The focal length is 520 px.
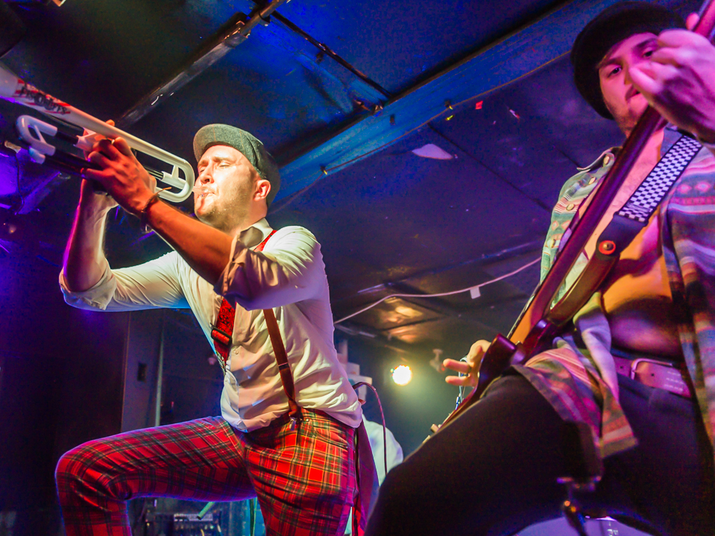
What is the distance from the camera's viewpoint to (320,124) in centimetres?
346

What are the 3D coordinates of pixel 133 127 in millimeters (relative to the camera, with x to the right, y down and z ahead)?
(-1484, -931, 3373)

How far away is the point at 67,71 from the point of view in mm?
2927

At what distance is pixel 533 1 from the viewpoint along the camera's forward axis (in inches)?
102

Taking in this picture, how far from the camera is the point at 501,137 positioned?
3.57 meters

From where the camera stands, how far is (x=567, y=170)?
393cm

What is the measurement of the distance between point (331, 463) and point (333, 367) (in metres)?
0.35

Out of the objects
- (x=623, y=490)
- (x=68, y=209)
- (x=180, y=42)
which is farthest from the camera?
(x=68, y=209)

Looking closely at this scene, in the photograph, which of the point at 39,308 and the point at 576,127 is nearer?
the point at 576,127

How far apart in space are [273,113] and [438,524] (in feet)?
9.59

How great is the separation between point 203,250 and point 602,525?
2643 millimetres

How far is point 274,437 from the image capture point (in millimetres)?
1852

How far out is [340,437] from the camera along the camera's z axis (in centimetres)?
190

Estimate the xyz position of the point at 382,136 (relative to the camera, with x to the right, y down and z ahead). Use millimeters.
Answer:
(164, -888, 3478)

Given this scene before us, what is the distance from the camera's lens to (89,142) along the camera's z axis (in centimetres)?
180

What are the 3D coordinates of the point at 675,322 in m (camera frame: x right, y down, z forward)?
(0.65, 0.11, 1.07)

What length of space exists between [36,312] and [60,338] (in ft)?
1.06

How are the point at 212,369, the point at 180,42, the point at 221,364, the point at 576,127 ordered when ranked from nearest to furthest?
the point at 221,364, the point at 180,42, the point at 576,127, the point at 212,369

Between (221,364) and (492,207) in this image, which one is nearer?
(221,364)

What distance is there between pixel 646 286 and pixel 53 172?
13.0 ft

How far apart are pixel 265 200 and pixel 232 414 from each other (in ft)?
3.74

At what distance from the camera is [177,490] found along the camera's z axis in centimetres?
190

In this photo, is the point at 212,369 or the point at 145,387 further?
the point at 212,369
